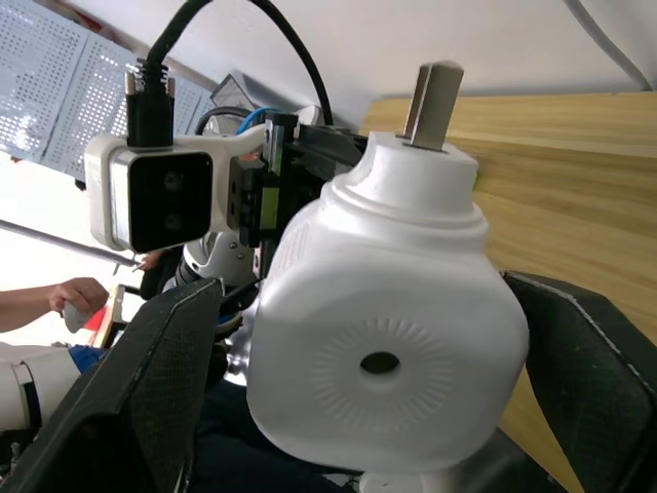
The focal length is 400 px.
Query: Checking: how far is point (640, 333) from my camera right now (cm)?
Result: Roughly 6.7 centimeters
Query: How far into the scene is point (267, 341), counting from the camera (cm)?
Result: Roughly 8.3 centimeters
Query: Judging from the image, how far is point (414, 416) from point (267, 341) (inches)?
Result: Roughly 1.5 inches
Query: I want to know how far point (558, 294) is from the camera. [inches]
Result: Roughly 3.2 inches
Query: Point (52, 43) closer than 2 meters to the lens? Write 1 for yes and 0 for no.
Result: 1
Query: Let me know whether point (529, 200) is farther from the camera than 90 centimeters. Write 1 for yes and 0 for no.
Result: 0
